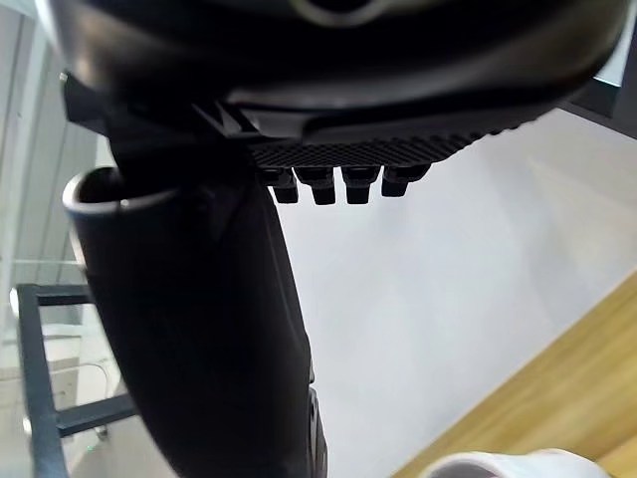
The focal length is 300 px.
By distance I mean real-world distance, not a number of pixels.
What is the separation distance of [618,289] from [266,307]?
25.9 centimetres

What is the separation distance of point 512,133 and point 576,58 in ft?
0.836

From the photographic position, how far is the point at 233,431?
0.060 meters

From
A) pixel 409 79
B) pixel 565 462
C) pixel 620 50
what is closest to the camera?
pixel 409 79

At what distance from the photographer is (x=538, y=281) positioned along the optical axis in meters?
0.235

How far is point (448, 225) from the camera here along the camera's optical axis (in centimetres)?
28.5

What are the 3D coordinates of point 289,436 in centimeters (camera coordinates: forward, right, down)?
(7.0, -0.9, 4.5)

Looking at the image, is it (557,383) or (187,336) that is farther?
(557,383)

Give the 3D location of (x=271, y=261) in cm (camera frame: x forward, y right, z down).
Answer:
(6.2, -1.1, 0.3)

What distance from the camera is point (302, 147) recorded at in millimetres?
63

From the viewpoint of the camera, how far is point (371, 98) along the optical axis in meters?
0.048

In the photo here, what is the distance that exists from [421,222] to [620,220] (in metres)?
0.146

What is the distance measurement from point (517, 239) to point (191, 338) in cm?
26.9

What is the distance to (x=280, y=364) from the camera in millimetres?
64

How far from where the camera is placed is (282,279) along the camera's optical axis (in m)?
0.067

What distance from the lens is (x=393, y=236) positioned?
12.64 inches

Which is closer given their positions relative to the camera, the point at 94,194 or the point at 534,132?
the point at 94,194

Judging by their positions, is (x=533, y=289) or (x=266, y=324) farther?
(x=533, y=289)

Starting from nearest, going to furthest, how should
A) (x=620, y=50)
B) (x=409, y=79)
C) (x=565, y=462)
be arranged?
1. (x=409, y=79)
2. (x=565, y=462)
3. (x=620, y=50)

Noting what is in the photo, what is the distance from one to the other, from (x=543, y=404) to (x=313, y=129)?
265mm

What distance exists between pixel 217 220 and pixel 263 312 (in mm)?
20

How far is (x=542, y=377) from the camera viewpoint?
0.222 m

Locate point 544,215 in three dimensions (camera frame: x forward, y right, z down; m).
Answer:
(0.236, 0.175, -0.024)
